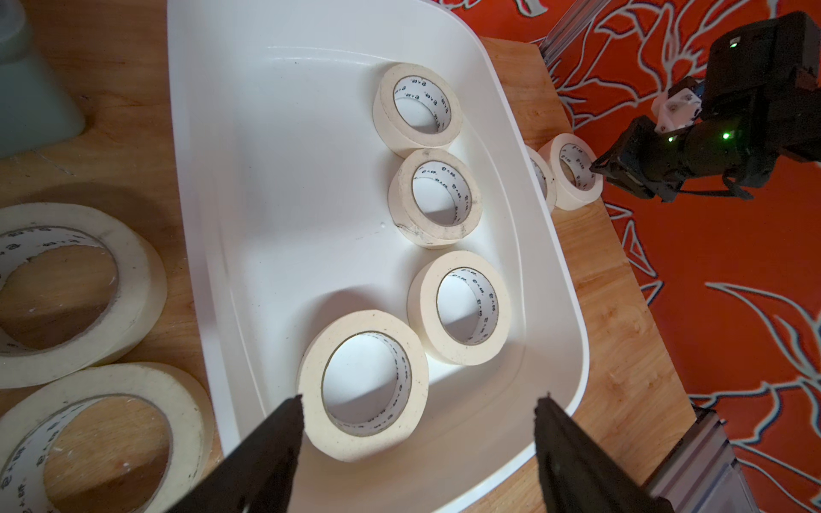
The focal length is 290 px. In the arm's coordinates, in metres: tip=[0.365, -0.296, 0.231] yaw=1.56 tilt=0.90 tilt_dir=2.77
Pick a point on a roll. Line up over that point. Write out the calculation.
Roll: at (349, 442)
Where the gripper would land: (325, 379)
Offset right in the picture ≈ 0.017 m
Offset up in the picture ≈ -0.043 m
Picture right, in the arm's axes = (cos(yaw), sin(yaw)) = (cos(1.56), sin(1.56)) = (0.011, 1.000)
Picture up, in the arm's axes = (-sin(yaw), cos(yaw)) = (-1.000, 0.011)
Move = offset right × picture right + offset up × picture up = 0.017 × (0.011, 1.000) + (-0.043) × (-1.000, 0.011) = (0.043, 0.017) m
New position = tip + move = (0.365, -0.296) + (0.043, 0.017) = (0.408, -0.279) m
Length of the move = √(0.043² + 0.017²) = 0.046 m
Already lined up (within 0.02 m)? 0.046 ≥ 0.02, so no
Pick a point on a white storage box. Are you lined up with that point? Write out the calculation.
White storage box: at (300, 253)
Where the gripper would land: (325, 379)
Offset right in the picture ≈ -0.036 m
Offset up in the picture ≈ 0.113 m
Picture right, in the arm's axes = (cos(yaw), sin(yaw)) = (cos(1.56), sin(1.56)) = (0.011, 1.000)
Picture up, in the arm's axes = (-sin(yaw), cos(yaw)) = (-1.000, 0.011)
Move = offset right × picture right + offset up × picture up = -0.036 × (0.011, 1.000) + 0.113 × (-1.000, 0.011) = (-0.113, -0.035) m
New position = tip + move = (0.365, -0.296) + (-0.113, -0.035) = (0.252, -0.331) m
Length of the move = √((-0.113)² + (-0.035)²) = 0.118 m
Lined up (within 0.02 m)? 0.118 ≥ 0.02, so no
